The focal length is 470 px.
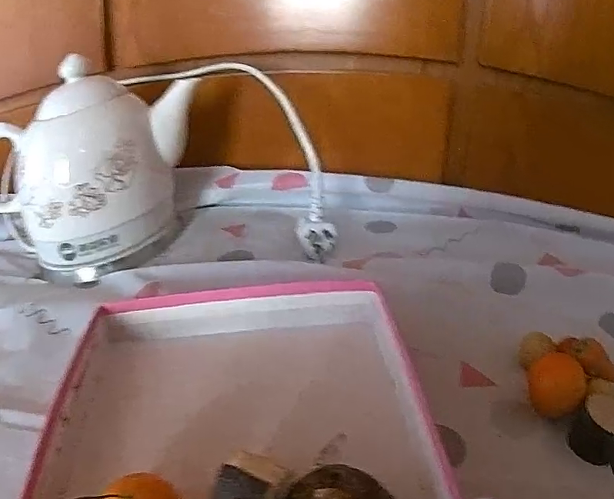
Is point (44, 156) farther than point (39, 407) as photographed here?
Yes

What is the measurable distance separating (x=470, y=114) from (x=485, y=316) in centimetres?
24.3

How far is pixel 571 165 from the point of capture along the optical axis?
46.1cm

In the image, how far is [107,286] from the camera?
37.2cm

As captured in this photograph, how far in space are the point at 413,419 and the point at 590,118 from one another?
40.5cm

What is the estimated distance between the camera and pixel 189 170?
512mm

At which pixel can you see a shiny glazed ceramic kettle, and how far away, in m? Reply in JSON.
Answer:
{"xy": [88, 186], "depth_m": 0.358}

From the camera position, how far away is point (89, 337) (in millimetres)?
268

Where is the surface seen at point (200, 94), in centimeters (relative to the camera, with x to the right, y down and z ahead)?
(-11.6, -17.4, 49.2)

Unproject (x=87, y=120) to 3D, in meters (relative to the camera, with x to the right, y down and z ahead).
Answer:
(-0.181, -0.118, 0.356)

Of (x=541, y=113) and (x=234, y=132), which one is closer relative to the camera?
(x=541, y=113)

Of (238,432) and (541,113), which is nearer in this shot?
(238,432)

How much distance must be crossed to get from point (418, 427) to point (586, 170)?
0.403 m

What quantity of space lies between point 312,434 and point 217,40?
0.411 metres

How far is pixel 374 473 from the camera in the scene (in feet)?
0.662

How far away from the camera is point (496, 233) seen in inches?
17.12

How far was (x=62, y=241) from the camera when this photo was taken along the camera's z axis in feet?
1.227

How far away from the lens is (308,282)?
302 millimetres
